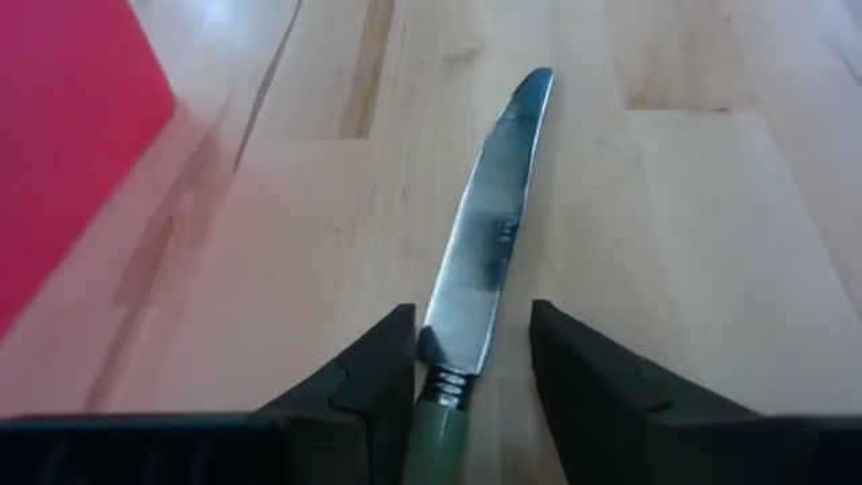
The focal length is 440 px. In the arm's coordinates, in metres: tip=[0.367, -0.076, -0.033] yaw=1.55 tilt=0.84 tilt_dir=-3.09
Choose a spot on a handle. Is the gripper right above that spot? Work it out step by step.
Handle: pixel (438, 425)
Going straight down, the gripper lands at: (475, 322)
Offset right in the image ≈ -0.008 m
Offset up in the image ≈ -0.025 m
Image right, in the arm's axes = (cos(yaw), sin(yaw)) = (cos(1.55), sin(1.55)) = (0.021, 1.000)
Image up, in the arm's axes = (-sin(yaw), cos(yaw)) = (-1.000, 0.021)
Move = offset right × image right + offset up × image up = -0.008 × (0.021, 1.000) + (-0.025) × (-1.000, 0.021) = (0.025, -0.009) m
Target = tip + move = (0.367, -0.076) + (0.025, -0.009) = (0.392, -0.085) m
Distance to move = √(0.025² + (-0.009)²) = 0.027 m
Lined up (within 0.02 m)? 0.027 ≥ 0.02, so no
